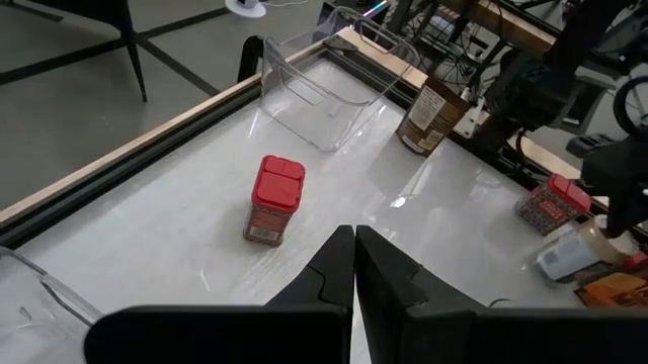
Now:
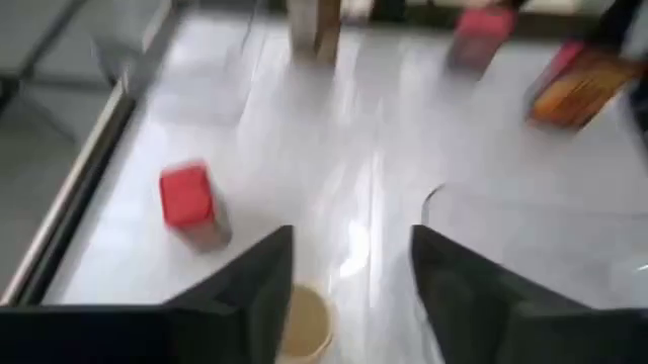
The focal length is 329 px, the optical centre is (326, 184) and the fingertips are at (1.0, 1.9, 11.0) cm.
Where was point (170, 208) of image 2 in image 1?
[262, 185]
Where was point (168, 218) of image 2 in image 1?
[256, 192]
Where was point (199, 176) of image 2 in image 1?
[298, 175]
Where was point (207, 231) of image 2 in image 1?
[274, 222]
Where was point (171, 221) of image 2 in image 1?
[257, 195]
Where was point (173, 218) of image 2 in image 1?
[260, 194]
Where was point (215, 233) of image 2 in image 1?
[278, 228]
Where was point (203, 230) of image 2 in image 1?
[272, 219]
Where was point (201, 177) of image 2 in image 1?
[299, 177]
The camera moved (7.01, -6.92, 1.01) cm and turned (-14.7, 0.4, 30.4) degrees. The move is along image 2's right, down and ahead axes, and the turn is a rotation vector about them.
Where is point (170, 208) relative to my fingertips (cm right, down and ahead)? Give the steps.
Match in image 1: (262, 185)
Lens distortion: small
Without the rotation = (262, 185) rotated by (14.7, -0.4, -30.4) degrees = (246, 137)
Disparity in x = 246 − 170 = 76 px
Pixels from centre = 246 − 326 = -80 px
Depth = (focal length × move right − pixels from centre × move ahead) ÷ disparity = (329 × 7.01 − (-80) × 1.01) ÷ 76 = (2306.29 − (-80.8)) ÷ 76 = 2387.09 ÷ 76 = 31.4 cm
Right of the camera = (x − centre x) × depth ÷ focal length = (170 − 326) × 31.4 ÷ 329 = -14.9 cm
Down from the camera = (y − centre y) × depth ÷ focal length = (208 − 184) × 31.4 ÷ 329 = 2.3 cm
Offset = (right, down, depth) − fingertips = (-14.9, 2.3, 31.4) − (1.0, 1.9, 11.0) = (-15.9, 0.4, 20.4) cm
Would the fingertips close on that exact spot? no
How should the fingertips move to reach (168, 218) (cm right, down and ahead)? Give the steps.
Match in image 1: (256, 192)
Lens distortion: small
Without the rotation = (256, 192) rotated by (14.7, -0.4, -30.4) degrees = (245, 146)
Disparity in x = 245 − 168 = 77 px
Pixels from centre = 245 − 326 = -81 px
Depth = (focal length × move right − pixels from centre × move ahead) ÷ disparity = (329 × 7.01 − (-81) × 1.01) ÷ 77 = (2306.29 − (-81.81)) ÷ 77 = 2388.1 ÷ 77 = 31.0 cm
Right of the camera = (x − centre x) × depth ÷ focal length = (168 − 326) × 31.0 ÷ 329 = -14.9 cm
Down from the camera = (y − centre y) × depth ÷ focal length = (218 − 184) × 31.0 ÷ 329 = 3.2 cm
Offset = (right, down, depth) − fingertips = (-14.9, 3.2, 31.0) − (1.0, 1.9, 11.0) = (-15.9, 1.3, 20.0) cm
Would the fingertips close on that exact spot? no
